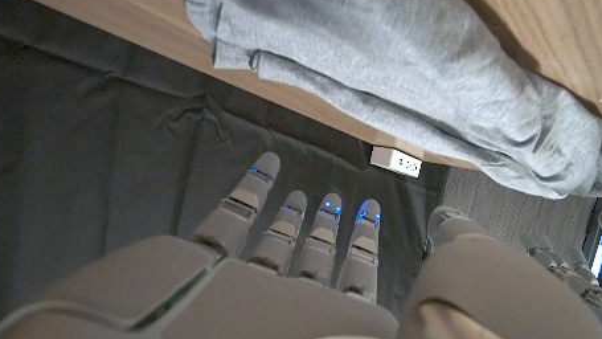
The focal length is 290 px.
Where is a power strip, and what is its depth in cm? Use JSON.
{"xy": [389, 159], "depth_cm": 75.7}
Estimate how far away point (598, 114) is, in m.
0.251
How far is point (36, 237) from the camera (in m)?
0.384
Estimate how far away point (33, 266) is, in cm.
38.8
